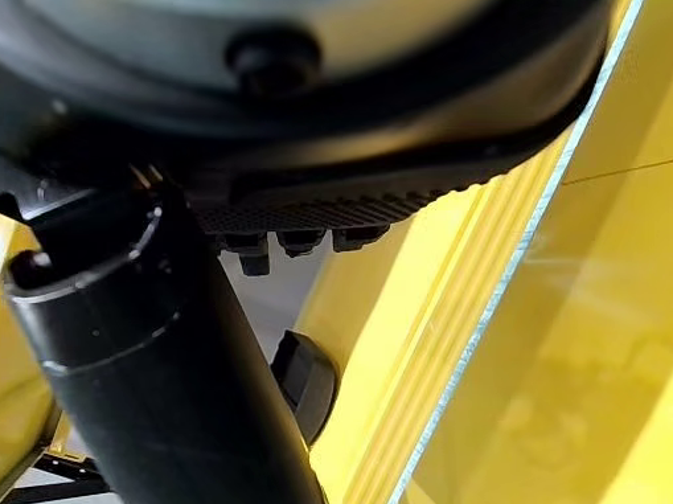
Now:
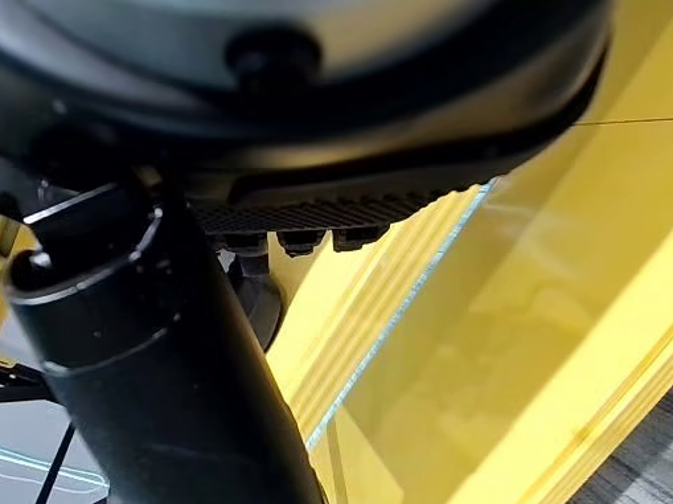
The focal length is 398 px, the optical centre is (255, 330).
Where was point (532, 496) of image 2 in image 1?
out of view
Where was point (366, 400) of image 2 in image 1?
[438, 472]
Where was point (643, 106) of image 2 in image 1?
[669, 148]
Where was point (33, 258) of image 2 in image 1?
on the gripper
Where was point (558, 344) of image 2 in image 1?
[640, 393]
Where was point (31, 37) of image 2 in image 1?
on the gripper
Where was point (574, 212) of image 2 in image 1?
[623, 256]
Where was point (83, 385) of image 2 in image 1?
on the gripper
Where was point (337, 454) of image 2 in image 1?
out of view
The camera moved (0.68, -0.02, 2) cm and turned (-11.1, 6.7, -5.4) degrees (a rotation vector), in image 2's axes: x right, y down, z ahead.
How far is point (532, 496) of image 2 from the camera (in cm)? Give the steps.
Same point in image 1: out of view, so can't triangulate
Estimated depth ≈ 49.2 cm
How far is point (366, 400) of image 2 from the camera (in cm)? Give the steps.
Same point in image 1: (438, 472)
Lens distortion: small
Without the rotation = (438, 472) rotated by (11.1, -6.7, 5.4) degrees = (368, 398)
Disparity in x = 368 - 366 = 2 px, too small to triangulate
Estimated depth ≈ 82.6 cm
